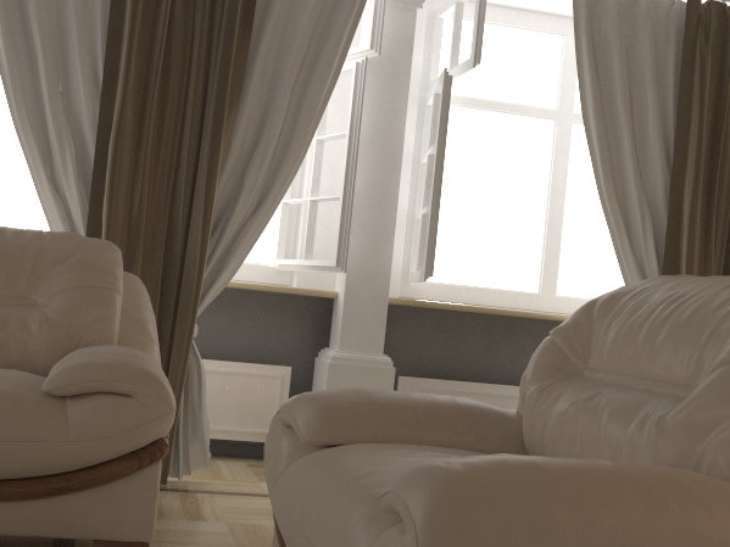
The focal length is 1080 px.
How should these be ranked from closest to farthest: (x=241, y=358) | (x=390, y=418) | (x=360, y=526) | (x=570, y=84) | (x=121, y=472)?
(x=360, y=526) < (x=390, y=418) < (x=121, y=472) < (x=241, y=358) < (x=570, y=84)

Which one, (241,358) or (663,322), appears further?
(241,358)

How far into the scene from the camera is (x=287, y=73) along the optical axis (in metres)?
4.26

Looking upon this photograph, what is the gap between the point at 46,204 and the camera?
161 inches

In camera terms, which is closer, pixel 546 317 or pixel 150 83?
pixel 150 83

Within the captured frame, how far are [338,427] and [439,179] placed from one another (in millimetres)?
2432

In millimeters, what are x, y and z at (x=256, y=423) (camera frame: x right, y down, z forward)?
(-490, 676, 4867)

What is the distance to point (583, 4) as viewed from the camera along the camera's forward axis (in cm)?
457

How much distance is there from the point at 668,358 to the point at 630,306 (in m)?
0.29

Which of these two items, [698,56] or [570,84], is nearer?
[698,56]

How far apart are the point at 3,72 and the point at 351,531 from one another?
2.93 metres

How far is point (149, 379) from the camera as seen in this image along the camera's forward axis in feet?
9.24

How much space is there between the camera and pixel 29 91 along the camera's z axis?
4090 mm

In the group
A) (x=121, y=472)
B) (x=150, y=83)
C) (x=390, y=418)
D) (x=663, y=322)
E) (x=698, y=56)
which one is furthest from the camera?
(x=698, y=56)

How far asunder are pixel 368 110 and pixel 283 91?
0.59 meters

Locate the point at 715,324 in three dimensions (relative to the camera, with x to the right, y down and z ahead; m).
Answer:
(0.63, 0.09, 1.96)

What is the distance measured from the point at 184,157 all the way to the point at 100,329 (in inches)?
40.6

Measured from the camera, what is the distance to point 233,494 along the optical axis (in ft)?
13.3

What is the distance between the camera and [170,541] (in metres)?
3.20

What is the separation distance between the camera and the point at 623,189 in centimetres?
466

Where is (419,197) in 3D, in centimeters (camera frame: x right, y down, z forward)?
(26, -37, 523)

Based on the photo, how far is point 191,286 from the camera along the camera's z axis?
161 inches

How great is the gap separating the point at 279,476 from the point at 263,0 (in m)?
2.46
